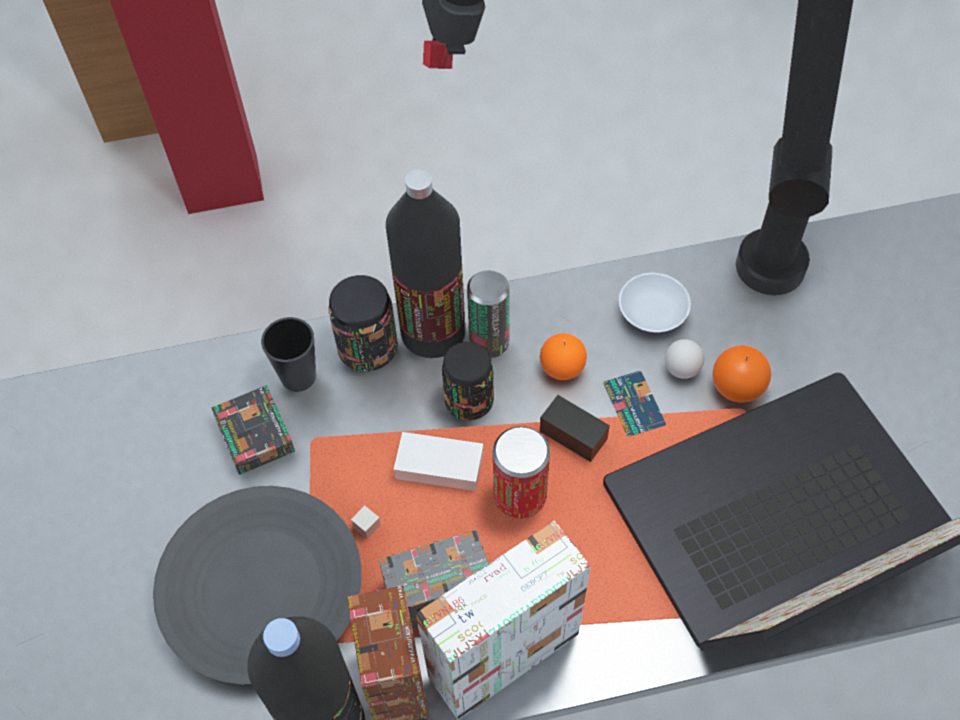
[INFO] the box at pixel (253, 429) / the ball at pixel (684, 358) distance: 0.55 meters.
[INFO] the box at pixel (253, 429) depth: 1.47 meters.
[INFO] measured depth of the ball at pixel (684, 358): 1.49 meters.
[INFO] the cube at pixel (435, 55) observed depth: 1.39 meters.
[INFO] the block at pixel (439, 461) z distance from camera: 1.44 meters.
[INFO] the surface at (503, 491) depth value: 1.37 meters.
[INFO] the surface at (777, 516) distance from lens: 1.41 meters.
